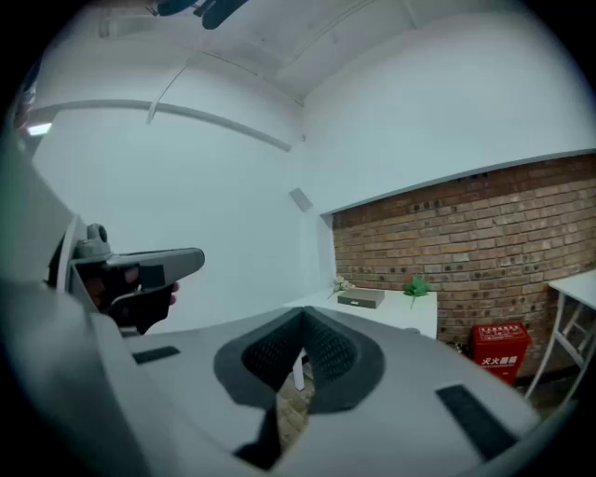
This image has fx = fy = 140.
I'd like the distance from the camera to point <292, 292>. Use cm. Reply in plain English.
Judging by eye, point <292, 292> is 111.6 centimetres from the camera.
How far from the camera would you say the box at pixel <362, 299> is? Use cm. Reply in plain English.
In this image, the depth of the box at pixel <362, 299> is roughly 68.9 centimetres.
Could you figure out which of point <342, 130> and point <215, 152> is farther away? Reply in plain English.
Out of point <342, 130> and point <215, 152>, the one further from the camera is point <342, 130>.
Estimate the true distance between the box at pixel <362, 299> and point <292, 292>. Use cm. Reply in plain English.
Point <292, 292> lies at a distance from the box at pixel <362, 299> of about 60.1 centimetres.
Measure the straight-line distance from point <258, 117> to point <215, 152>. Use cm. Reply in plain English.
The real-world distance between point <258, 117> and point <215, 152> is approximately 59.8 centimetres.
